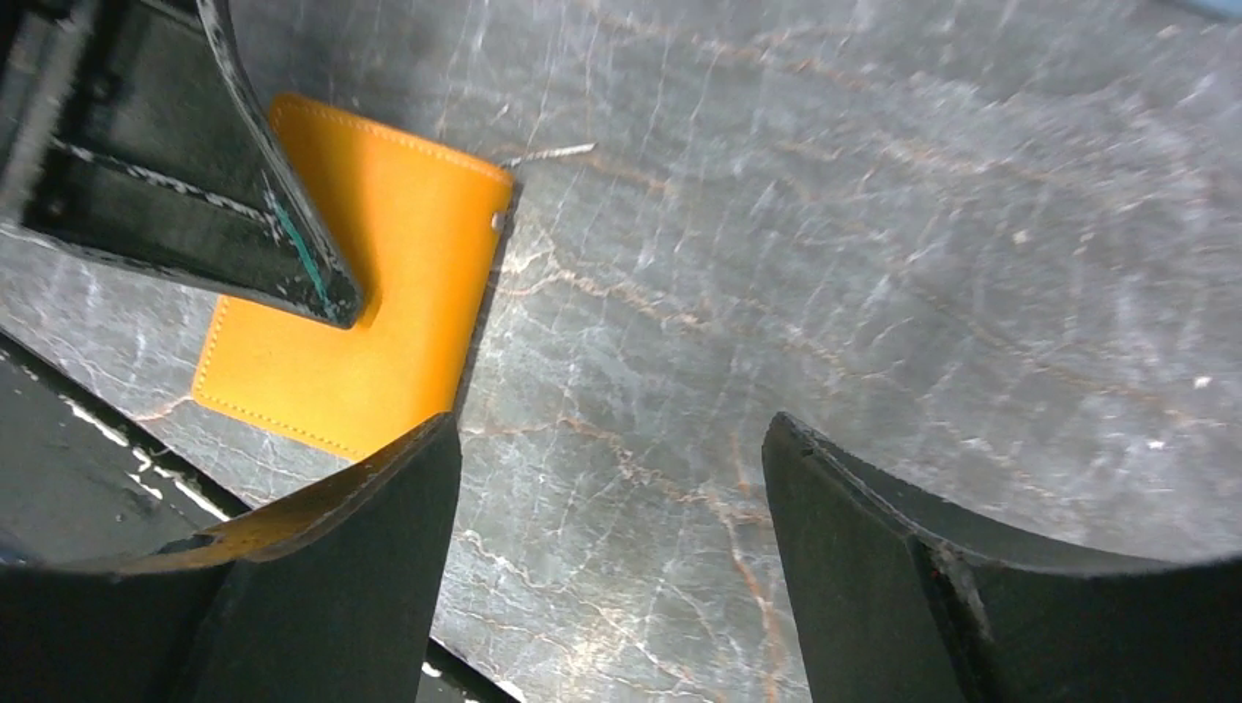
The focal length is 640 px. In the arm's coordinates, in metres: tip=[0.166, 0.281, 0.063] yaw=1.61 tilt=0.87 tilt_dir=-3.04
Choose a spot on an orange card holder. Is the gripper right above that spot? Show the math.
Orange card holder: pixel (334, 387)
Where the gripper would land: (625, 400)
Gap right in the image ~ -0.094 m
Gap up in the image ~ 0.005 m
Image right, in the arm's axes = (cos(yaw), sin(yaw)) = (cos(1.61), sin(1.61)) = (-0.039, 0.999)
Image up, in the arm's axes = (-sin(yaw), cos(yaw)) = (-0.999, -0.039)
Move = gap right * image right + gap up * image up = -0.094 * (-0.039, 0.999) + 0.005 * (-0.999, -0.039) = (-0.001, -0.094) m
Target = tip + move = (0.166, 0.281) + (-0.001, -0.094) = (0.165, 0.187) m
Distance to move = sqrt((-0.001)**2 + (-0.094)**2) = 0.094 m
Lined up (within 0.02 m)? 0.094 >= 0.02, so no
